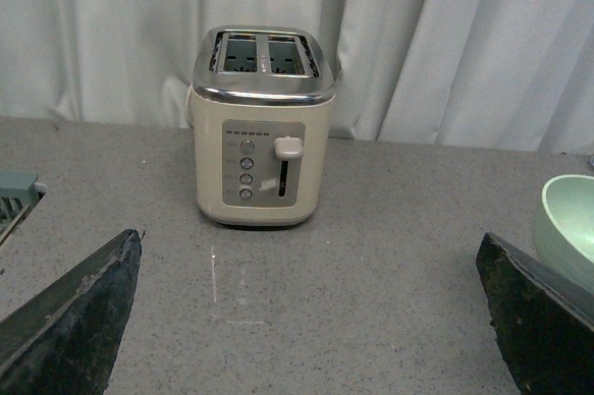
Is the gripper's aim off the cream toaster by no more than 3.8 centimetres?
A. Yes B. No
B. No
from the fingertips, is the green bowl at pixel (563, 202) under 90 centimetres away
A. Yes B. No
A. Yes
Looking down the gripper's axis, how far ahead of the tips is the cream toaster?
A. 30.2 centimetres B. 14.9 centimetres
A. 30.2 centimetres
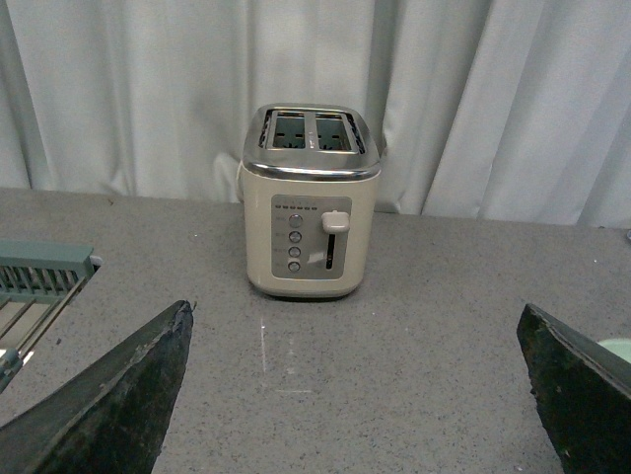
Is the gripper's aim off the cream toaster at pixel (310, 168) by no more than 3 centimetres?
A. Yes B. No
B. No
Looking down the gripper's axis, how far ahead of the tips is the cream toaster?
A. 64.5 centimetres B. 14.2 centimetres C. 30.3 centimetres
C. 30.3 centimetres
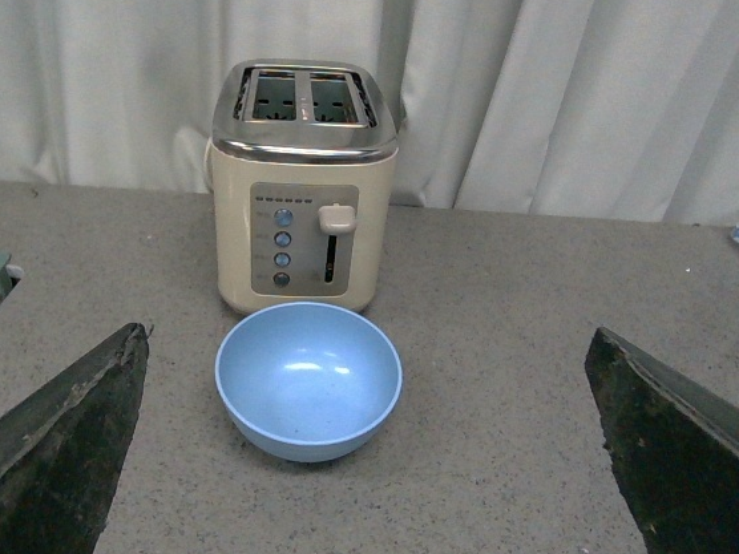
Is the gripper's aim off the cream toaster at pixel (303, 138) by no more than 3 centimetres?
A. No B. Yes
A. No
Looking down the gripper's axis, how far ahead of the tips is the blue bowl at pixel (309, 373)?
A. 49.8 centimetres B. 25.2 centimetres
B. 25.2 centimetres
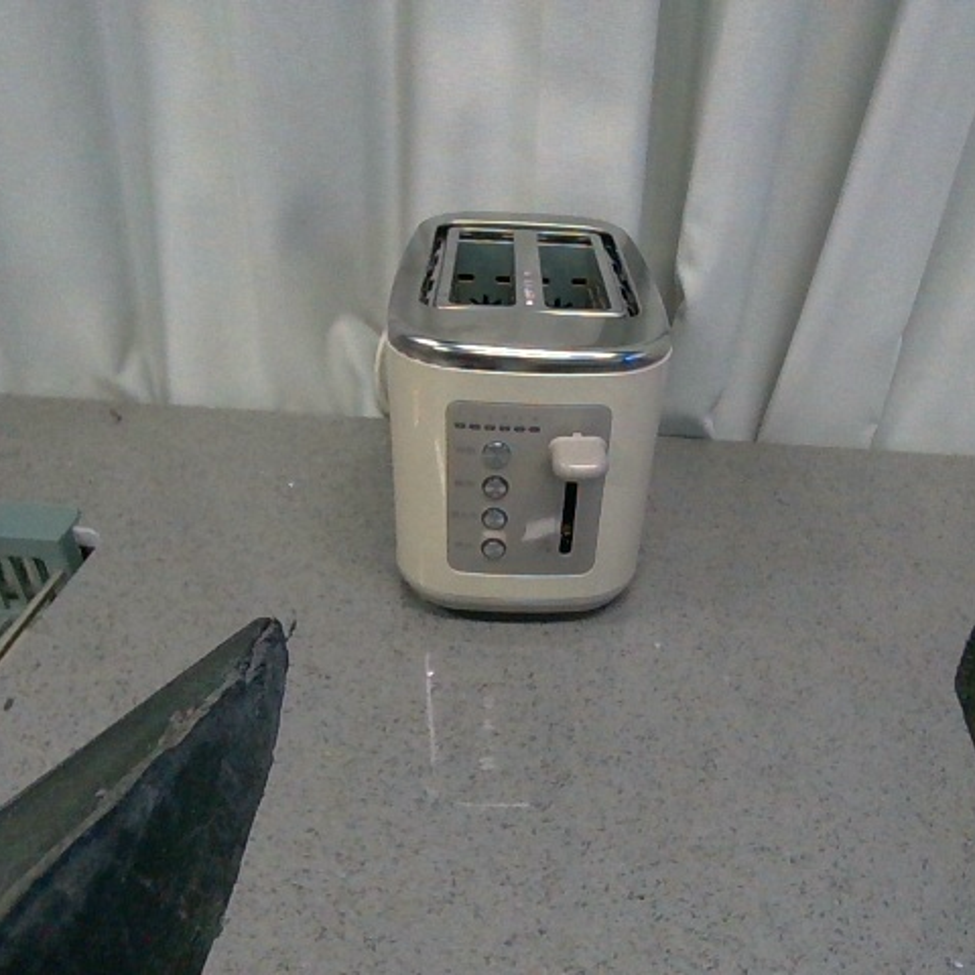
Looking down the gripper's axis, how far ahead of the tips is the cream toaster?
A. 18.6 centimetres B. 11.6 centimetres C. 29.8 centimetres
C. 29.8 centimetres
